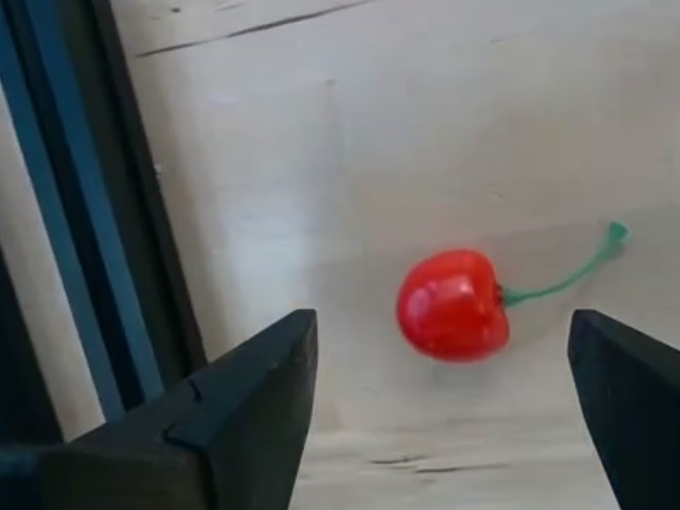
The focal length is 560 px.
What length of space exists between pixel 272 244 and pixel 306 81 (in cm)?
4.3

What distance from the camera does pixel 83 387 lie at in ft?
0.562

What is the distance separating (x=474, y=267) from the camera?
127 millimetres

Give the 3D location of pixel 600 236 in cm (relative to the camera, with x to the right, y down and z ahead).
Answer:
(6.2, -0.4, 12.6)

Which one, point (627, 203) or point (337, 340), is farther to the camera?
point (337, 340)

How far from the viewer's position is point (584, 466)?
0.455ft

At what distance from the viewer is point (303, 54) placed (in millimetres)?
137

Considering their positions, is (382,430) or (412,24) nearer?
(412,24)

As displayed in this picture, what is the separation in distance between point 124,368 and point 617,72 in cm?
14.3

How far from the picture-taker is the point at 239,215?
0.150 m

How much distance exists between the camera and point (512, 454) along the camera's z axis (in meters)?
0.143

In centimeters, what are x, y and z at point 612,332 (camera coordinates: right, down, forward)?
(4.6, 1.3, 8.9)

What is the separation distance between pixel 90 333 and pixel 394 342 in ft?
0.260

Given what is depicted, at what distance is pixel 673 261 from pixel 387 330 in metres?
0.072

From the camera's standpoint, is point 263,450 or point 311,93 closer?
point 263,450

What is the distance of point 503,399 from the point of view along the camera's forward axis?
0.141m

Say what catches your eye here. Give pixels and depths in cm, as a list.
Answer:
- dark frame rail (57, 186): 14.7 cm
- small red cherry (452, 304): 12.7 cm

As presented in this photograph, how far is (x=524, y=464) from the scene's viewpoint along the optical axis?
143mm
